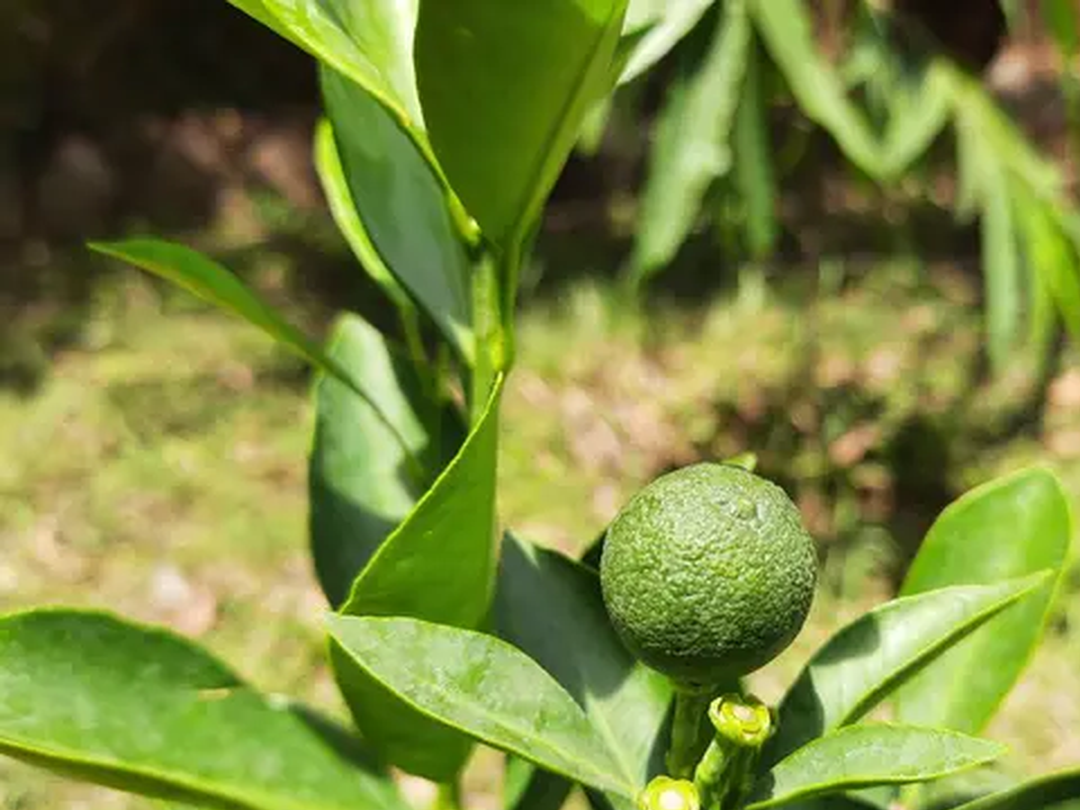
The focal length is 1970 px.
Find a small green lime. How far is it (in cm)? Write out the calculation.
Position in the image: (707, 574)
Endpoints: (676, 680), (741, 469)
Span in the image = sqrt((741 - 676)**2 + (680 - 469)**2) = 221 px
True span ~ 3.2 cm
Distance = focal length * true span / span in the image = 1970 * 3.2 / 221 = 28.5 cm
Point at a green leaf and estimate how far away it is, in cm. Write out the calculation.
Position in the image: (433, 595)
Endpoints: (388, 757), (500, 379)
Span in the image = sqrt((500 - 388)**2 + (757 - 379)**2) = 394 px
True span ~ 5.8 cm
Distance = focal length * true span / span in the image = 1970 * 5.8 / 394 = 29.0 cm
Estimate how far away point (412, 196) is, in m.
0.337
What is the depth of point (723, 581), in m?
0.280
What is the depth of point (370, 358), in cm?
37.2
